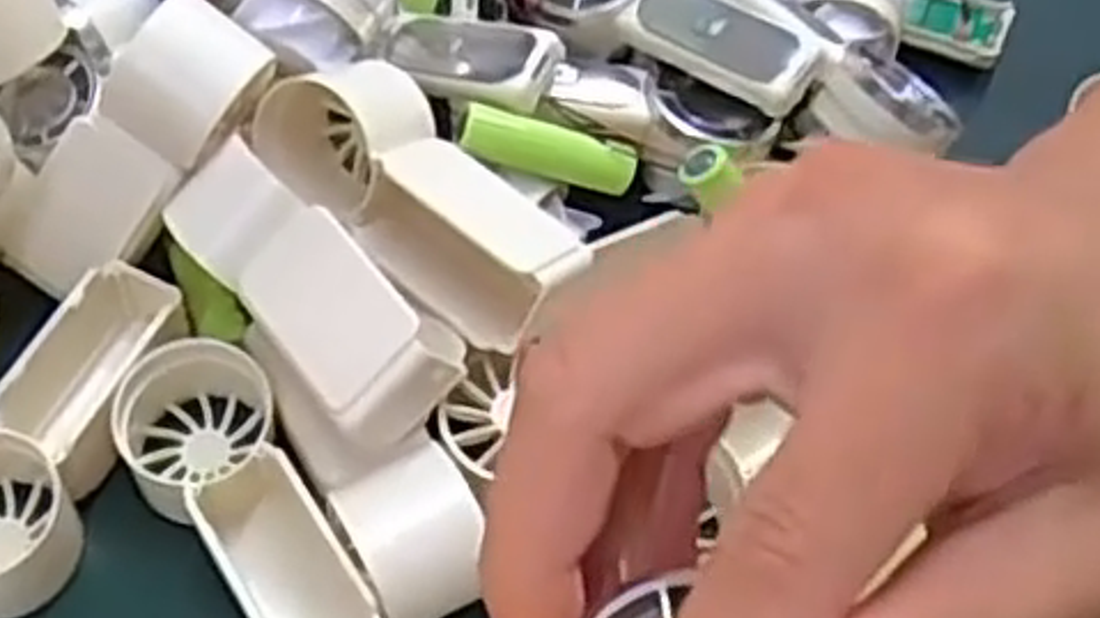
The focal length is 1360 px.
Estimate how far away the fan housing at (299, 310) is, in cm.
34.5
